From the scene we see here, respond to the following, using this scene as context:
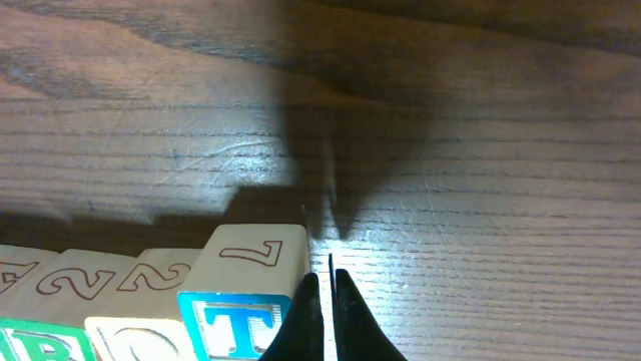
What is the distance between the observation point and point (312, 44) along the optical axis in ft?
0.268

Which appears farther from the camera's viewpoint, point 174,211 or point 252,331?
point 174,211

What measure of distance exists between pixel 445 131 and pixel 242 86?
56mm

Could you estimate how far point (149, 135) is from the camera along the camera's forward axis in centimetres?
9.6

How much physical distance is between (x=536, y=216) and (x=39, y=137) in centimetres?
15.4

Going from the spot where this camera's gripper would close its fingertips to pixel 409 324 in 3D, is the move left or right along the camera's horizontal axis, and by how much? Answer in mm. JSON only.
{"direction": "right", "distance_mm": 34}

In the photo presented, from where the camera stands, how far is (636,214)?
94 mm

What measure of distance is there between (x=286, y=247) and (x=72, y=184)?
2.94 inches

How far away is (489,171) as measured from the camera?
92 millimetres

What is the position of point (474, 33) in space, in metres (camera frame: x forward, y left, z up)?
(0.078, -0.038, 0.035)

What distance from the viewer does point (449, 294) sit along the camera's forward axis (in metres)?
0.113

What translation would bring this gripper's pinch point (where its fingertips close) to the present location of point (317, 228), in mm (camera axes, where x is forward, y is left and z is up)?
(10, 0, 19)

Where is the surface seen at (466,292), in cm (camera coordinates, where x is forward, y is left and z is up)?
(11.2, -5.1, -3.9)

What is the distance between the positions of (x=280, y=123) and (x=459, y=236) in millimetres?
65

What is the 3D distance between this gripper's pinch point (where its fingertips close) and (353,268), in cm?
2.1

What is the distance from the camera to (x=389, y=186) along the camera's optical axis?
9.7 centimetres

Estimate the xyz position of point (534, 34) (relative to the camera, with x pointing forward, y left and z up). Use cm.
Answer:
(7.7, -5.2, 3.4)

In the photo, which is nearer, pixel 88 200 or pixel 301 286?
pixel 301 286

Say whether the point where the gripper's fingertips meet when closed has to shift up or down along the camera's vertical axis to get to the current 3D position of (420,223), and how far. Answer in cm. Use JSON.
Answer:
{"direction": "up", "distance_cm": 2.1}

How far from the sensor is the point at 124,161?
10.1 centimetres

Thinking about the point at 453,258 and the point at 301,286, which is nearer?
the point at 301,286

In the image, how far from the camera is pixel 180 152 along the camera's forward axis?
0.098 m

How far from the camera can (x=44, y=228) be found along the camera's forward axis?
0.377 feet

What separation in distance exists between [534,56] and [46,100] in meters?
0.133

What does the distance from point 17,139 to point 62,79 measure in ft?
0.093
